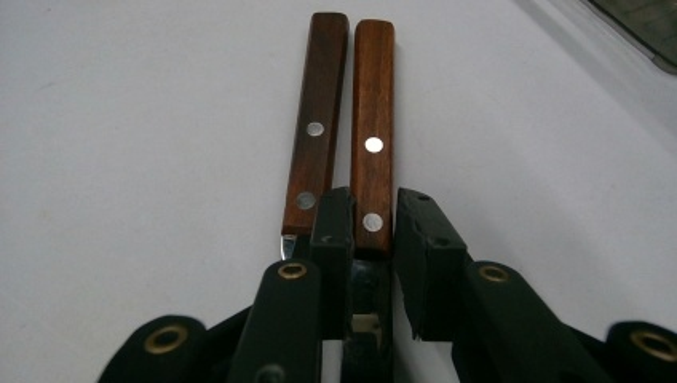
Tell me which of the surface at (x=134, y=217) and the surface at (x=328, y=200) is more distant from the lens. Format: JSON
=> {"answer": "surface at (x=134, y=217)"}
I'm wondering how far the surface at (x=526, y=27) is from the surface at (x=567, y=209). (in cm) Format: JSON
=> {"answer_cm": 8.9}
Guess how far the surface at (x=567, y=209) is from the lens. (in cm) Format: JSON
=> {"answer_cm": 11.5}
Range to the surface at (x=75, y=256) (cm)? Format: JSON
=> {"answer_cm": 10.6}
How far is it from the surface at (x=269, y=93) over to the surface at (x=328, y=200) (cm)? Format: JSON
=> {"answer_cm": 6.8}
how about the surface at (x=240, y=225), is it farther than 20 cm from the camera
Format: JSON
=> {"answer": false}
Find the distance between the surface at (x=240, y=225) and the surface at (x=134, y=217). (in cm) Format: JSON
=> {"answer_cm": 3.5}
